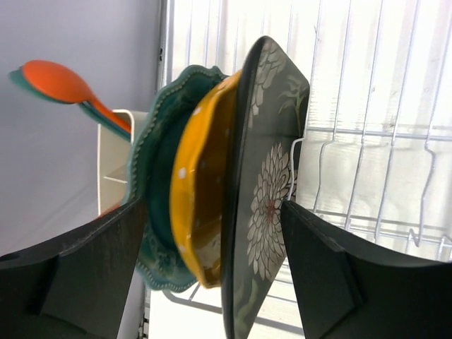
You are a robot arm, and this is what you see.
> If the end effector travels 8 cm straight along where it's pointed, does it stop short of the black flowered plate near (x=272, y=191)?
no
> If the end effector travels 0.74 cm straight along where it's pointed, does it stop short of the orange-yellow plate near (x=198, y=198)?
yes
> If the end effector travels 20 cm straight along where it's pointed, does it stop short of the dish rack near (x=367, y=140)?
no
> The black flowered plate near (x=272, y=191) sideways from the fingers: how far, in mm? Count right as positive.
41
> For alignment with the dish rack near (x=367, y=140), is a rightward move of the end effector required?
yes
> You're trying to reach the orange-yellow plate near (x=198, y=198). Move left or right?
left
